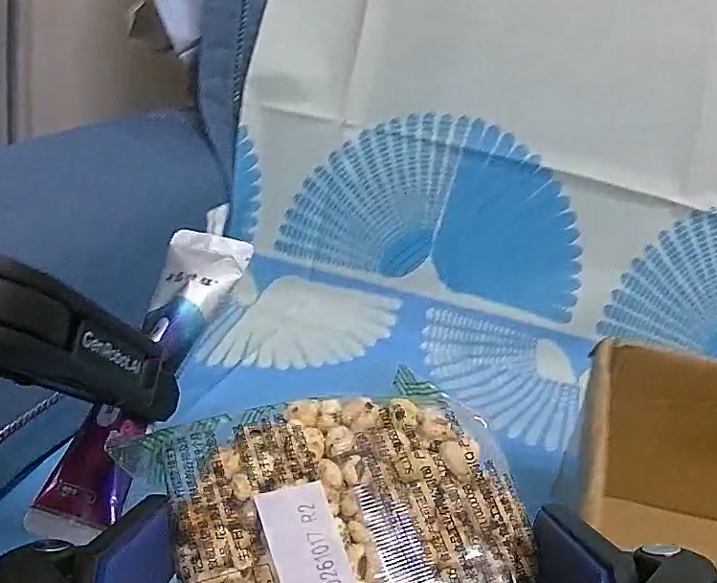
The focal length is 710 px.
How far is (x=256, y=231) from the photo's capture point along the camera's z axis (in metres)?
0.673

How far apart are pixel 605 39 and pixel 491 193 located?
17.4cm

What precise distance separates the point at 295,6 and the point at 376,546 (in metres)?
0.610

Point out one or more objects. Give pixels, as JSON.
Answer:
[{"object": "clear-wrapped puffed grain cake", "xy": [356, 554]}]

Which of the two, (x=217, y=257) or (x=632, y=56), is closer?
(x=217, y=257)

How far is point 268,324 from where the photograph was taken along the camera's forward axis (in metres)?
0.639

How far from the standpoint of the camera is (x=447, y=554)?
11.6 centimetres

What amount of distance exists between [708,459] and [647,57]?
1.186 ft

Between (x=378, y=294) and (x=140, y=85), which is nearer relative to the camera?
(x=378, y=294)

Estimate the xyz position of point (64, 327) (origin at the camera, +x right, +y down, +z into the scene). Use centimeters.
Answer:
(-6.6, 0.7, 15.0)

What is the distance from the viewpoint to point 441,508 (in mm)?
123

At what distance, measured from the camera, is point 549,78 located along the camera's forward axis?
0.592 m

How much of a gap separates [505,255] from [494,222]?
1.19 inches

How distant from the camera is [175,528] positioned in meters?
0.122

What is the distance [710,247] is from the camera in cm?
57.3

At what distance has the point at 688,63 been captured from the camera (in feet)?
1.830

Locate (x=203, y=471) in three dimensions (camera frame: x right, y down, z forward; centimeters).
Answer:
(-2.9, 3.3, 12.8)
